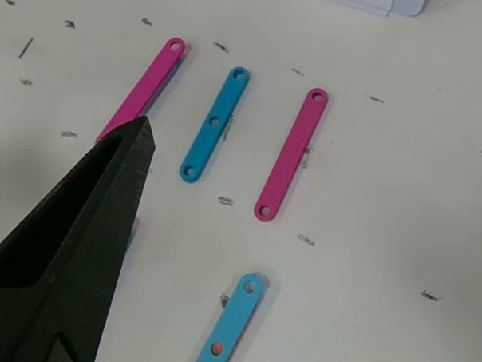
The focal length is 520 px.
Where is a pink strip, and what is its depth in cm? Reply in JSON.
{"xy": [278, 181], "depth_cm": 43.5}
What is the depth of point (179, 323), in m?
0.402
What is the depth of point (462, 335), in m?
0.376
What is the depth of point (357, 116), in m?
0.459
